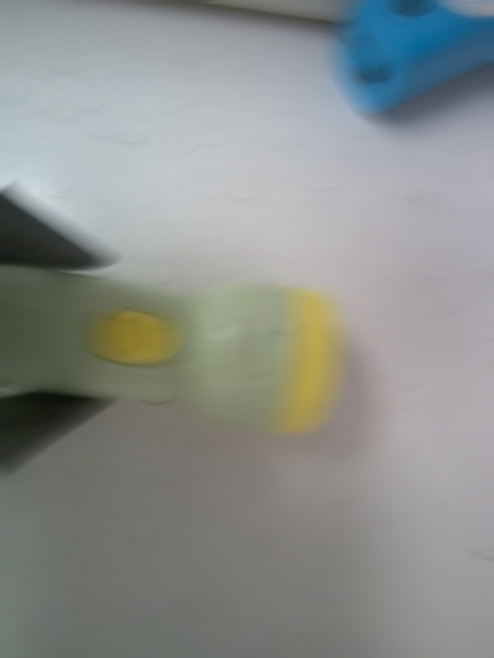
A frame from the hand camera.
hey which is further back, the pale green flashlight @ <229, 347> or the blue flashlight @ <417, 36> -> the blue flashlight
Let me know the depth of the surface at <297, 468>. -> 108 mm
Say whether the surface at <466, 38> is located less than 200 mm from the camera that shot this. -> yes
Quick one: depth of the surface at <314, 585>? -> 103 mm
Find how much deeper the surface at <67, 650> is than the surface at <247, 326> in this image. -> 25 mm
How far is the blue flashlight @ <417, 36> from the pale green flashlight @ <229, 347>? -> 135 mm
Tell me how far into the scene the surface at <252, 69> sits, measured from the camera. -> 125 mm
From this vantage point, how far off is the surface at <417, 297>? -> 119 mm
